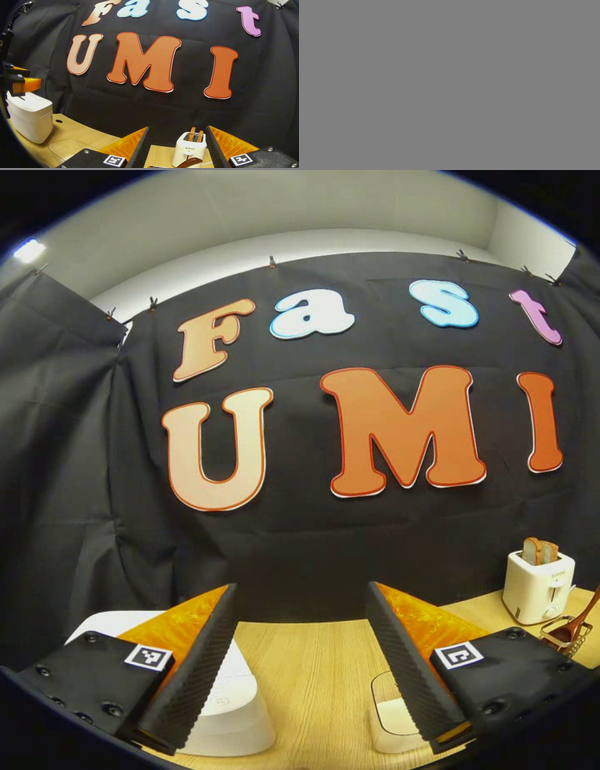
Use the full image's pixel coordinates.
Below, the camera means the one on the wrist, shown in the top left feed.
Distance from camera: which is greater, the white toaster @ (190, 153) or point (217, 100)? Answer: Point (217, 100)
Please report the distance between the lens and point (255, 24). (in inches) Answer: ~20.2 in
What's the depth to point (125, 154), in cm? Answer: ~9.1 cm
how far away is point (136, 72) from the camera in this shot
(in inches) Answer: ~25.8 in
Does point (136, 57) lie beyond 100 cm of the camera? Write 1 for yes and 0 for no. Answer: 0
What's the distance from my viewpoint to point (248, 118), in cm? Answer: ~50.7 cm
